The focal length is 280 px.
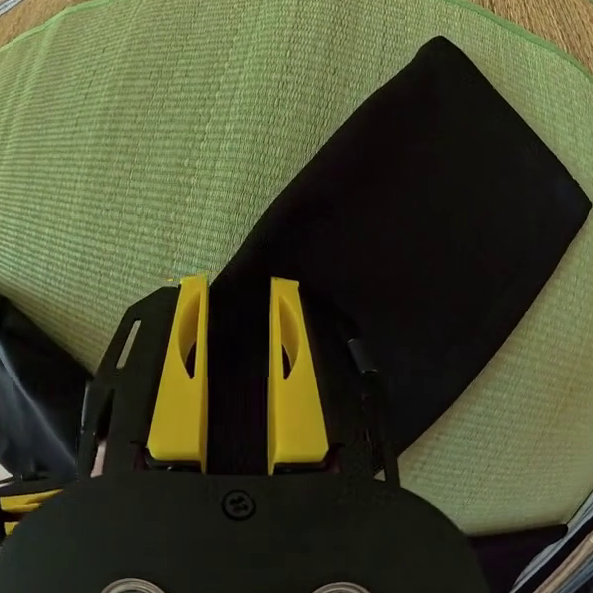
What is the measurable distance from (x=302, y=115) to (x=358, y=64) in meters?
0.059

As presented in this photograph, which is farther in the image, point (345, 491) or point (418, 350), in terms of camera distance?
point (418, 350)

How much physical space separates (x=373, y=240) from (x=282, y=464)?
133 millimetres

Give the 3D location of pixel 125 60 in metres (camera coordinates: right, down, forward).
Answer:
(-0.140, -0.213, 0.163)

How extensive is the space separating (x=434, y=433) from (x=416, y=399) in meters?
0.040

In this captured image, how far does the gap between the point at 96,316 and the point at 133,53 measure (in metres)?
0.239

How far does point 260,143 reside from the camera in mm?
168

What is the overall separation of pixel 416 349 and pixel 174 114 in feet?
0.767

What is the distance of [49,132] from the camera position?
0.179 meters

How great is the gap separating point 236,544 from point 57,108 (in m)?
0.354

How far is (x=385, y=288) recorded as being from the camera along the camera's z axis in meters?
0.165

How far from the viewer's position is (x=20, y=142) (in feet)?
0.596

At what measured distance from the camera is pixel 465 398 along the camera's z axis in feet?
0.585

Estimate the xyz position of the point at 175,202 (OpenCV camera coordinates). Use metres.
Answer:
(-0.083, -0.066, 0.177)

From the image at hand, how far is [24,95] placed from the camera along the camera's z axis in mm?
174

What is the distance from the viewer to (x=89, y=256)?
18.7 cm

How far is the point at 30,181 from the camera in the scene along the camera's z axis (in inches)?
7.32

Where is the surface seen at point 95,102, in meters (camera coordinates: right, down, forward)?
(-0.171, -0.177, 0.171)

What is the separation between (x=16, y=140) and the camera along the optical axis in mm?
182
